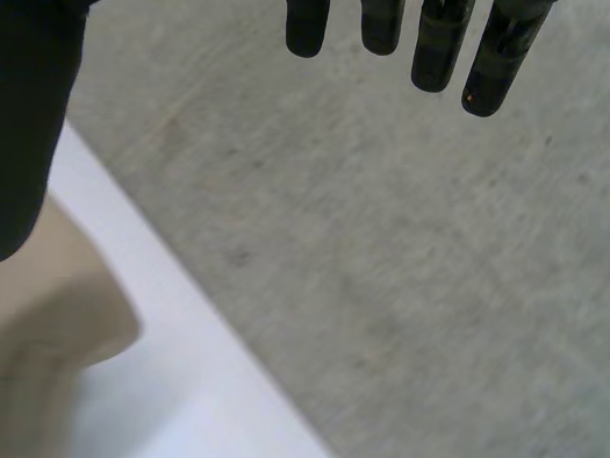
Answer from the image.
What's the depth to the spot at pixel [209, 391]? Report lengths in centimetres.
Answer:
~46.7 cm
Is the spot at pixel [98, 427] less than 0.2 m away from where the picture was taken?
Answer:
no
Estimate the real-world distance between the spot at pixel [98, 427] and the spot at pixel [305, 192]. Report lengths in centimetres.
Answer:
~35.1 cm
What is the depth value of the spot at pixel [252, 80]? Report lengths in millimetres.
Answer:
~582 mm
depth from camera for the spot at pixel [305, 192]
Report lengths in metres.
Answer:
~0.580 m
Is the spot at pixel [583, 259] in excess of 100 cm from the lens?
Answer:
no
